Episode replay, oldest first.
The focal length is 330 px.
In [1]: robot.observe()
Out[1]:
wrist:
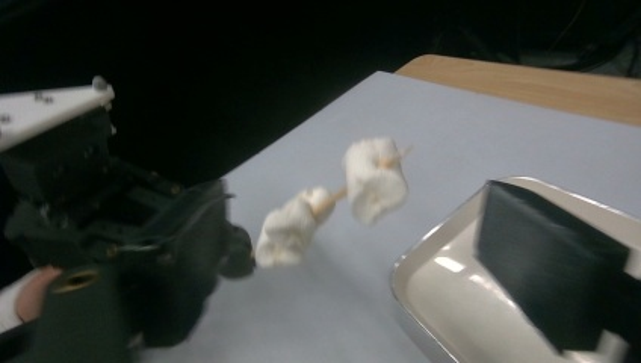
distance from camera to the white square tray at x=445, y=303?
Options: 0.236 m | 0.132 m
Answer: 0.236 m
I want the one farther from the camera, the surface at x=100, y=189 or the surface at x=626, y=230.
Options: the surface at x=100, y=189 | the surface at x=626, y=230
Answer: the surface at x=626, y=230
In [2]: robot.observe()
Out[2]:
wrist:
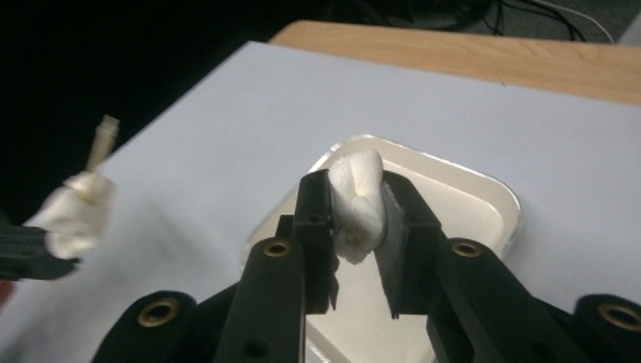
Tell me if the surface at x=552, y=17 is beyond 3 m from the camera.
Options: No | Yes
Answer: No
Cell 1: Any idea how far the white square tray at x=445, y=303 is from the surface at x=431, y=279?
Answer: 0.022 m
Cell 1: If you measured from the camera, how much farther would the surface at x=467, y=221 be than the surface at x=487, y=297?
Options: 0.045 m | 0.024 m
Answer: 0.045 m
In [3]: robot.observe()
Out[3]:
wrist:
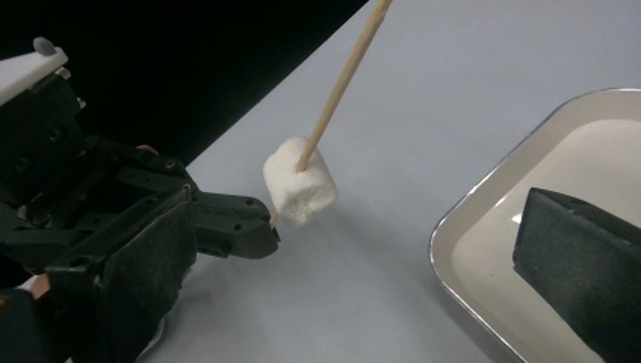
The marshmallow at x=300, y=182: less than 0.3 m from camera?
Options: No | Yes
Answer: Yes
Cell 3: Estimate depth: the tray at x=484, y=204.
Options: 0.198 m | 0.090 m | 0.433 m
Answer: 0.198 m
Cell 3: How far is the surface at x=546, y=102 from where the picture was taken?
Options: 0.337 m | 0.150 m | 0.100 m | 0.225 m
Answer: 0.225 m
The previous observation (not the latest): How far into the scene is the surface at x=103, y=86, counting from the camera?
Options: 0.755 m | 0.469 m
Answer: 0.755 m
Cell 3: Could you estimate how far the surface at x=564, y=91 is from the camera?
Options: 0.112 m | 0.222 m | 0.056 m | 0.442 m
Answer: 0.222 m
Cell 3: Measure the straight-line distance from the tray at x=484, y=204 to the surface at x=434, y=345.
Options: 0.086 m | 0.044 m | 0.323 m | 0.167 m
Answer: 0.086 m
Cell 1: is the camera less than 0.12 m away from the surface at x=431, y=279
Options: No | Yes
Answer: No
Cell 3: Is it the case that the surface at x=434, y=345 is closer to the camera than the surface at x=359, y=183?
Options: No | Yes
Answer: Yes
